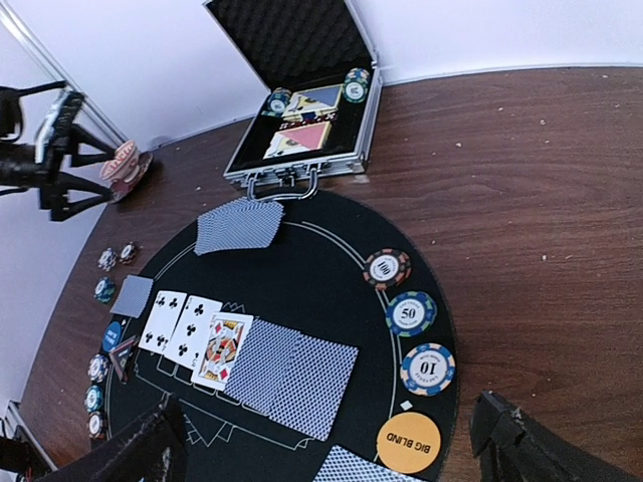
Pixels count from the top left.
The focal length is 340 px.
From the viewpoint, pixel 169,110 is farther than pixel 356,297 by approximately 37 centimetres.
